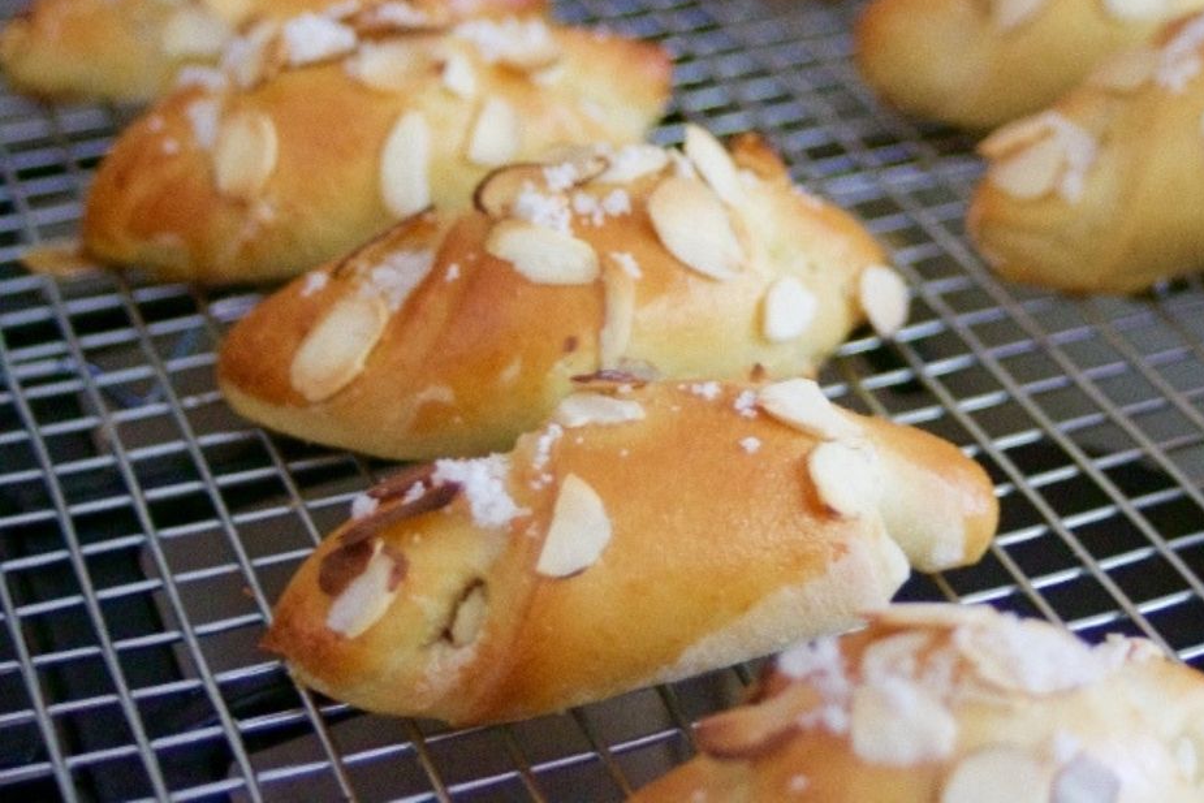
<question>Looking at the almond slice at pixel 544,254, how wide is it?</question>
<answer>0.008 meters.</answer>
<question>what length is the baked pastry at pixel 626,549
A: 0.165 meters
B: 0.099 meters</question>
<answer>B: 0.099 meters</answer>
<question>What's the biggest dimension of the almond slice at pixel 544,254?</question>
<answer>0.018 meters.</answer>
